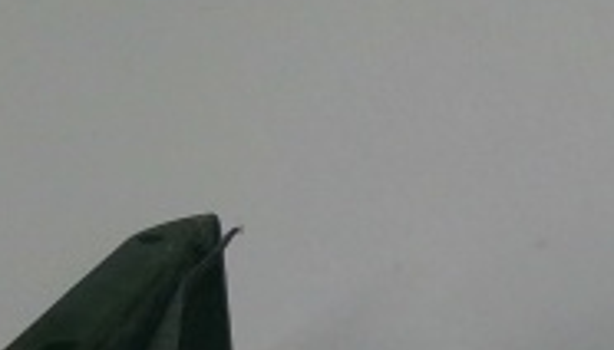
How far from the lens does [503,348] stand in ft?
0.48

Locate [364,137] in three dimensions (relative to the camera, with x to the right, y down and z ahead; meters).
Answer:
(0.017, -0.010, 0.199)

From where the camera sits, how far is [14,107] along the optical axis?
0.807ft

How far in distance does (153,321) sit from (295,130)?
0.429 feet

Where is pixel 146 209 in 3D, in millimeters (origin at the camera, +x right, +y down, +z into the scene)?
(-41, 10, 199)

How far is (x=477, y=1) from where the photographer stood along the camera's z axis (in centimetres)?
23.0

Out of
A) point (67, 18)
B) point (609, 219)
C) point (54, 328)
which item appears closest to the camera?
point (54, 328)

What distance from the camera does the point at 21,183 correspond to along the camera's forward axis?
21.9 cm

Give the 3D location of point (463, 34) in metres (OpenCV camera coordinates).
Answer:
(0.049, -0.043, 0.219)

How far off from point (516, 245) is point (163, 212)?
0.09 m

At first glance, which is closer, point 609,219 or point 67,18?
point 609,219

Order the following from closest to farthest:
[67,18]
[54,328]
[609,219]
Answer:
[54,328] → [609,219] → [67,18]

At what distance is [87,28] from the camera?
0.883 ft

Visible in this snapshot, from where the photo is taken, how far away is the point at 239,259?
7.08 inches

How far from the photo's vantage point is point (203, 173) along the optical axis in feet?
0.67

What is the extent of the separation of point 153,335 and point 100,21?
21.1 cm

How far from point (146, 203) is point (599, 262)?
11.8 cm

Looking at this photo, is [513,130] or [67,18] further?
[67,18]

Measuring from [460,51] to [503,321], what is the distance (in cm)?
9.5

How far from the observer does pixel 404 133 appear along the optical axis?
0.20 meters

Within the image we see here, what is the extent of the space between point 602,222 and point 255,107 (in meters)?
0.11

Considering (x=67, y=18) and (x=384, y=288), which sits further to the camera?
(x=67, y=18)

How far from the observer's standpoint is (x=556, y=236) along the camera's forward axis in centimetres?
16.1
